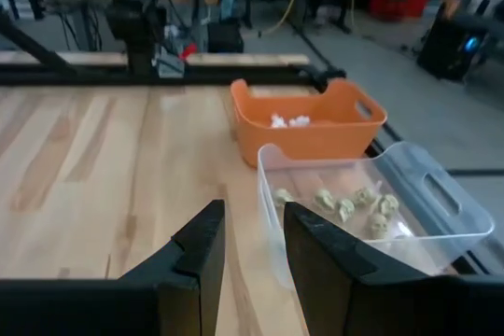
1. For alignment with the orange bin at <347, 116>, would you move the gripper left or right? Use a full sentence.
Relative to the end effector, the orange bin at <347, 116> falls on the right.
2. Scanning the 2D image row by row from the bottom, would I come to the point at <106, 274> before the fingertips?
Yes.
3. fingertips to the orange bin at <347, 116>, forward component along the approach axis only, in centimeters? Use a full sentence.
The approach-axis offset between the TCP and the orange bin at <347, 116> is 39.3 centimeters.
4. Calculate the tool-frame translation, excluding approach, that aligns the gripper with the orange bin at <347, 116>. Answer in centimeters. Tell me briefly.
Go 17.5 centimeters to the right and 3.9 centimeters down.
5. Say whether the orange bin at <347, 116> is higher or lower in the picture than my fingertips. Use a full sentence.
In the picture, the orange bin at <347, 116> appears higher than the fingertips.
